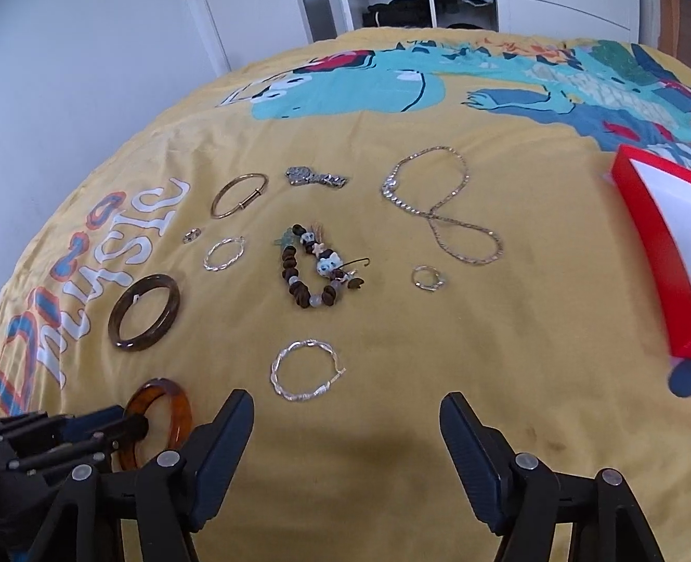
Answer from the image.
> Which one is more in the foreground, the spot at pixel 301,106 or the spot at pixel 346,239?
The spot at pixel 346,239, I think.
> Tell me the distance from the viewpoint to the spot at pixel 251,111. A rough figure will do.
Depth: 47 cm.
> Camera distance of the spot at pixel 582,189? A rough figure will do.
Depth: 22 cm.
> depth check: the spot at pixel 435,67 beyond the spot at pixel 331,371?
yep
